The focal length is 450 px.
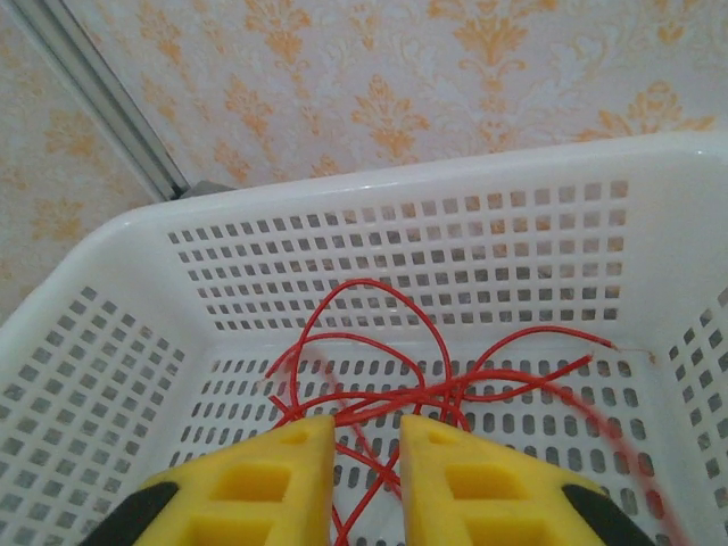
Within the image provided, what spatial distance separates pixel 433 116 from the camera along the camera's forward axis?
253 mm

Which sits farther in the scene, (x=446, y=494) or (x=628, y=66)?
(x=628, y=66)

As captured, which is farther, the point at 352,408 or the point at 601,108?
the point at 352,408

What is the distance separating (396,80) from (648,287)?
0.557 ft

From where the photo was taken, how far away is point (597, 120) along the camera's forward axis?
0.20 meters

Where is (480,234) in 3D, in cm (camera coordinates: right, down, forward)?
(5.6, -1.7, 22.1)

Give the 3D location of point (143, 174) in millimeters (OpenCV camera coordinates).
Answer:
(-267, -112, 524)

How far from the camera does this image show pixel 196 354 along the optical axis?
0.30m

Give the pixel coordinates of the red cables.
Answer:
(456, 388)

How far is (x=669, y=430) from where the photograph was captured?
0.19m

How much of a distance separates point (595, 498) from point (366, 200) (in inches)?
7.06

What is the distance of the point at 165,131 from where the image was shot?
0.48 meters

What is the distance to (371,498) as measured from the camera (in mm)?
209

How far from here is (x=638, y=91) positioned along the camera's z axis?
18.1 centimetres

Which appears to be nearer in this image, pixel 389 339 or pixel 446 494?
pixel 446 494

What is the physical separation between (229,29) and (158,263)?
168mm

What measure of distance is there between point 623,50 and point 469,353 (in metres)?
0.16

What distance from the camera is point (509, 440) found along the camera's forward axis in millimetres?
213
